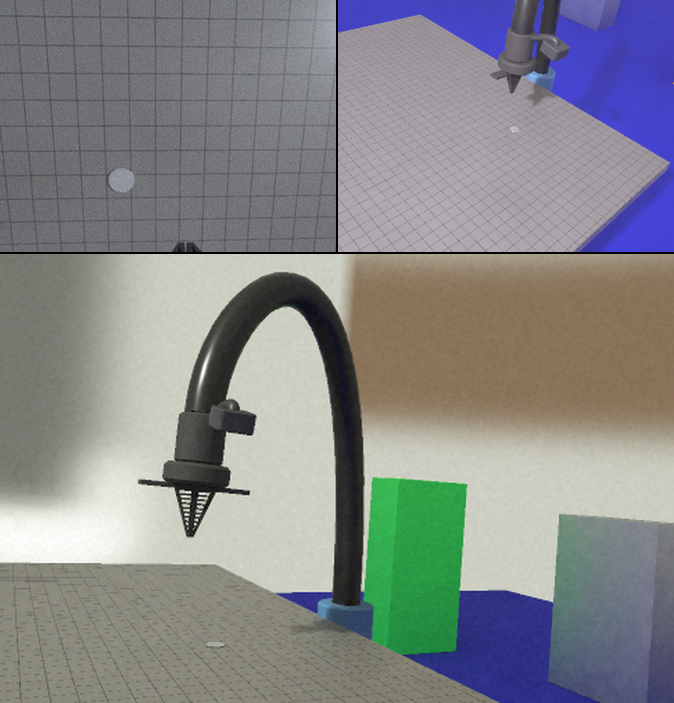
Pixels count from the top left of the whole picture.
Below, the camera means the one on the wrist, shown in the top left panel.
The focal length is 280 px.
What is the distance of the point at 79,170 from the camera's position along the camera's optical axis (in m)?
0.26

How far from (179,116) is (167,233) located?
116 mm

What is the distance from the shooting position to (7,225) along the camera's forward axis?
0.26 metres

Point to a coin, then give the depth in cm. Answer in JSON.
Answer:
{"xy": [121, 179], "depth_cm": 26.0}

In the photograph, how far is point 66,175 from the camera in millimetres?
259

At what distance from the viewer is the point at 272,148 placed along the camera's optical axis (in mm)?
266

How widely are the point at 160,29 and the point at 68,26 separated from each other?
0.08 meters

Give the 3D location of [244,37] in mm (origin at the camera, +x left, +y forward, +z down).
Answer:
(-67, 250, -76)

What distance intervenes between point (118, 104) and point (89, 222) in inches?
4.63

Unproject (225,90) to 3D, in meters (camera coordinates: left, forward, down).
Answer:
(-0.051, 0.255, -0.032)

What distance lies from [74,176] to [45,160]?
0.096ft

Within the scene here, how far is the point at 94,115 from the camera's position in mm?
252

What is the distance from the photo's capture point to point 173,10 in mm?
243

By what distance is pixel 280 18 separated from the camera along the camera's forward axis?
9.81 inches

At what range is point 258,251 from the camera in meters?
0.28
